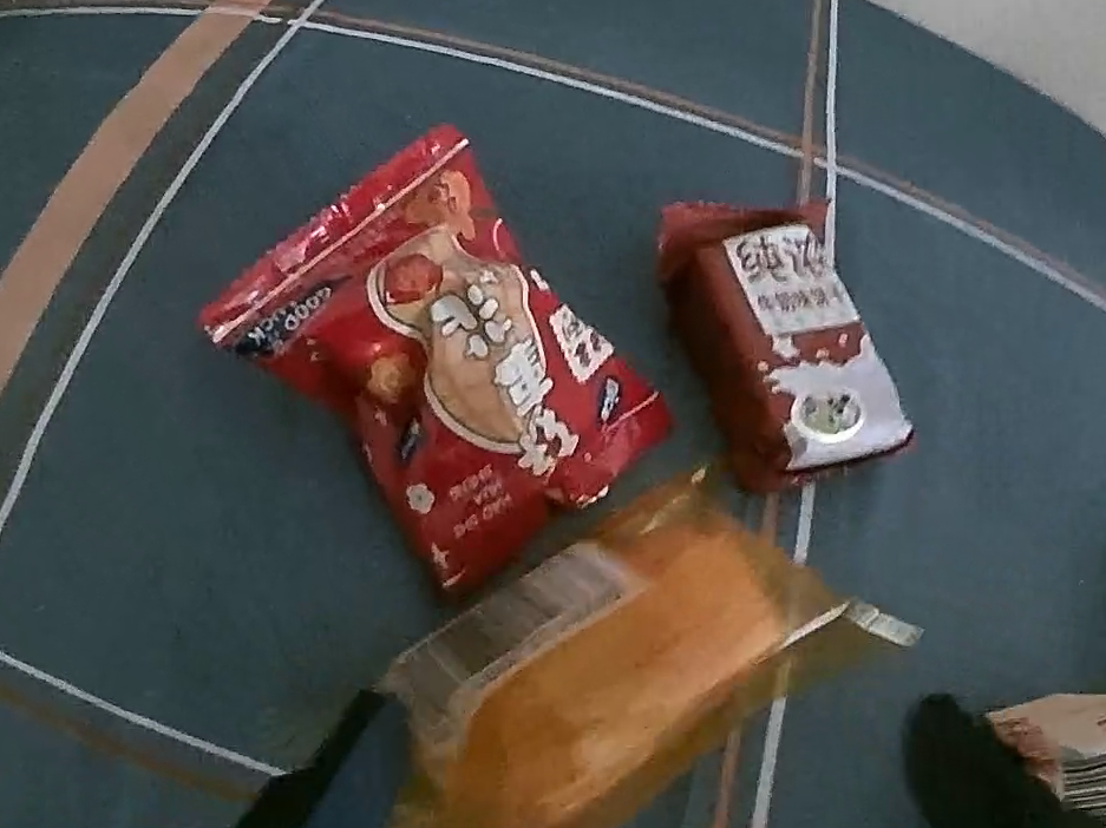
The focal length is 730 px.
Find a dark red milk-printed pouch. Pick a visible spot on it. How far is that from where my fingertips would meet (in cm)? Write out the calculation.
Where the fingertips would meet: at (650, 696), depth ≈ 13.1 cm
Dark red milk-printed pouch: at (769, 323), depth ≈ 17.2 cm
Forward = object depth - fingertip depth = 17.2 - 13.1 = 4.1 cm
Right of the fingertips ≈ 2.9 cm
Down from the fingertips ≈ -8.0 cm
Straight-line distance = sqrt(forward^2 + right^2 + down^2) = sqrt(4.1^2 + 2.9^2 + (-8.0)^2) = 9.4 cm
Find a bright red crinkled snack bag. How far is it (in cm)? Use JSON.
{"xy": [401, 307], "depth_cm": 13.2}
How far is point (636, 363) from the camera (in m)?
0.184
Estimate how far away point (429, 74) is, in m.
0.200
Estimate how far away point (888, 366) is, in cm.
20.9
